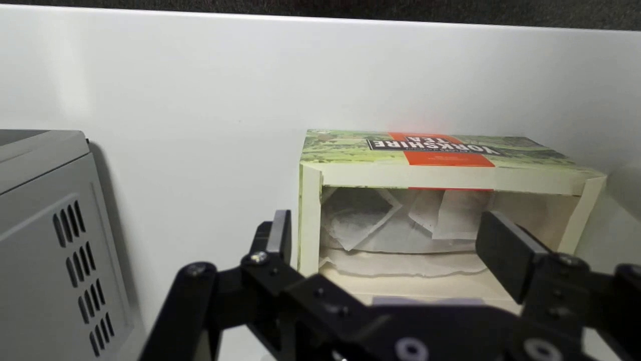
Which is farther out, the point at (290,288) or the point at (393,137)?
Answer: The point at (393,137)
The point at (434,279) and the point at (127,201): which is further from the camera?
Answer: The point at (127,201)
How far does the camera sit from the point at (541,223), in millimetres?
Answer: Around 347 mm
What's the range from the camera to the point at (544,60), in millimetres?
Answer: Around 380 mm
From the camera, how far is the point at (391,64), in millimetres?
Answer: Around 385 mm
